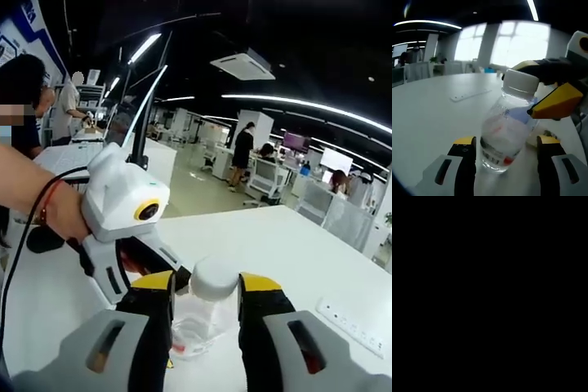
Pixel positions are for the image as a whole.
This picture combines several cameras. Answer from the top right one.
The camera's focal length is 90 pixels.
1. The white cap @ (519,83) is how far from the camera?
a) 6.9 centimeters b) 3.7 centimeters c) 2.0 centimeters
a) 6.9 centimeters
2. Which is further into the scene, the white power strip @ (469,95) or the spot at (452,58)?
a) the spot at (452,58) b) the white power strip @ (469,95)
a) the spot at (452,58)
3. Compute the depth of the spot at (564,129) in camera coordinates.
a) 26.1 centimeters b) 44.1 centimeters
a) 26.1 centimeters
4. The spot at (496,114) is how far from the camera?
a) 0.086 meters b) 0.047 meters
a) 0.086 meters
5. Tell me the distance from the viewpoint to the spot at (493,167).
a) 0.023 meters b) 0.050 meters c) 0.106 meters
c) 0.106 meters
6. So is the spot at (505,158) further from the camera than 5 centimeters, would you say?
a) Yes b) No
a) Yes
